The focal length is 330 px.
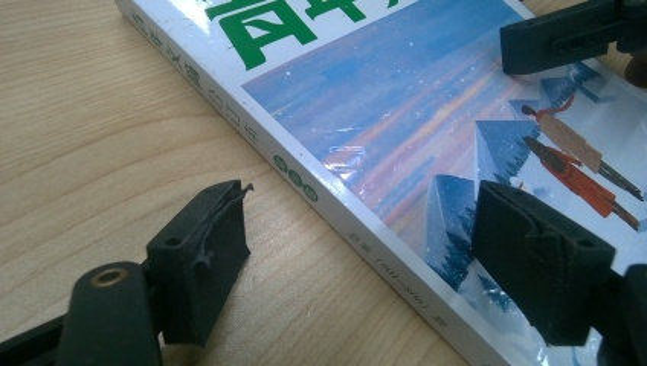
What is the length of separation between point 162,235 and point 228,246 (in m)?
0.018

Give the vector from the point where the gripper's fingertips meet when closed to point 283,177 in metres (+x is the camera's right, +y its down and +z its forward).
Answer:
(-0.024, -0.009, 0.006)

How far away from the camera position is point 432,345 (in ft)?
0.341

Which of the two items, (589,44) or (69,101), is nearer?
(69,101)

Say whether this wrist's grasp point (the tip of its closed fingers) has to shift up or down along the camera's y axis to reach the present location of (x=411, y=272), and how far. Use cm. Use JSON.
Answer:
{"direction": "down", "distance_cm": 1.9}

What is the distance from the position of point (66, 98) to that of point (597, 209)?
0.201 meters

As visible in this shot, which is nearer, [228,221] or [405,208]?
[228,221]

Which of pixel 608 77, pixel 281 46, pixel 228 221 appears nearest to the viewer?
pixel 228 221

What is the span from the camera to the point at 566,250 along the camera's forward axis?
0.204ft

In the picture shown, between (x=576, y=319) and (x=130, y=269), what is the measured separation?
0.279 ft

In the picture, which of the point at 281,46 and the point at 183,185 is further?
the point at 281,46

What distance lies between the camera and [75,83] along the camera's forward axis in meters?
0.118

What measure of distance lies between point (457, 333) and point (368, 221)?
42 millimetres

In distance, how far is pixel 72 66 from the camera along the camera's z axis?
4.76 inches

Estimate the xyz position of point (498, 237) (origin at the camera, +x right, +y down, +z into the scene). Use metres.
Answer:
(0.043, 0.013, 0.081)

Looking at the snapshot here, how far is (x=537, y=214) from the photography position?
0.071 metres

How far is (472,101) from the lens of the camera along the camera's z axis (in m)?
0.144

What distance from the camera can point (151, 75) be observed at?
0.421ft

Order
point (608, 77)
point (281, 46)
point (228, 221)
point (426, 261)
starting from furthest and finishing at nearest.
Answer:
point (608, 77), point (281, 46), point (426, 261), point (228, 221)

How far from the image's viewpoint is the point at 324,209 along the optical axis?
0.112m

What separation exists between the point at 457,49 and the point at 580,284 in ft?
0.431

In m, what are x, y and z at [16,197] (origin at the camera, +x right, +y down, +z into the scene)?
(-0.089, 0.004, 0.094)

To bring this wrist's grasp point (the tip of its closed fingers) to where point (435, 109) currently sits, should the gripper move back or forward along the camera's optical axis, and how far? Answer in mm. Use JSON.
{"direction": "forward", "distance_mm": 23}

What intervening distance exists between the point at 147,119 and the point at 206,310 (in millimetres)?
80

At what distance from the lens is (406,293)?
0.106 metres

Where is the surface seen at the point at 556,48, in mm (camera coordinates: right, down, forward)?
(102, -59, 145)

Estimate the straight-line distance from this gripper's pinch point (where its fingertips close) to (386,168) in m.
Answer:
0.018
